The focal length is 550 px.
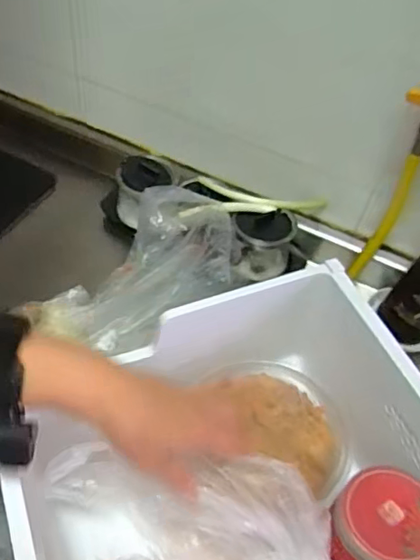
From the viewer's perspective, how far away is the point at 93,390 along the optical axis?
0.338 m

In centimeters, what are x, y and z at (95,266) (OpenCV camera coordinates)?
(-16.1, -1.8, 76.7)

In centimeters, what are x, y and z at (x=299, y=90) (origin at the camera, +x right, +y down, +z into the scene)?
(12.8, -27.1, 85.7)

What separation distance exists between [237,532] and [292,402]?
6.07 inches

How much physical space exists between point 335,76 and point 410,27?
0.347 ft

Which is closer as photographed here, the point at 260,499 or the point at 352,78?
the point at 260,499

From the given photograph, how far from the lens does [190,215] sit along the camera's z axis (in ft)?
2.314

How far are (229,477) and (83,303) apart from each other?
0.281 metres

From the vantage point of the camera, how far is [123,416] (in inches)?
13.69

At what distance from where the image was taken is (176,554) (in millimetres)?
454

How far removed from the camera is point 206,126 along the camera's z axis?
0.890 meters

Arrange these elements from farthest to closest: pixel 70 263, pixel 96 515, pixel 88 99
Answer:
pixel 88 99, pixel 70 263, pixel 96 515

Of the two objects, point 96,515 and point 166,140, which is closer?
point 96,515

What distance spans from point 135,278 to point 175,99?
0.356 metres

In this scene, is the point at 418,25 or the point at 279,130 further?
the point at 279,130

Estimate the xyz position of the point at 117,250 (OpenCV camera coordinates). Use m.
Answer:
(-0.131, -0.040, 0.782)

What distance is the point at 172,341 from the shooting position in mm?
527

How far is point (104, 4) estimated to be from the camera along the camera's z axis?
847 millimetres

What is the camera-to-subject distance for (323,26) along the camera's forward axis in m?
0.799

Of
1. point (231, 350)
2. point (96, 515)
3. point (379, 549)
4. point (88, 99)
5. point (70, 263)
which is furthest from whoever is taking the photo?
point (88, 99)

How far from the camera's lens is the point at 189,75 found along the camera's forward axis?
33.48 inches

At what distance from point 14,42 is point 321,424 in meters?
0.799

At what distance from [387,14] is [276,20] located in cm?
14.1
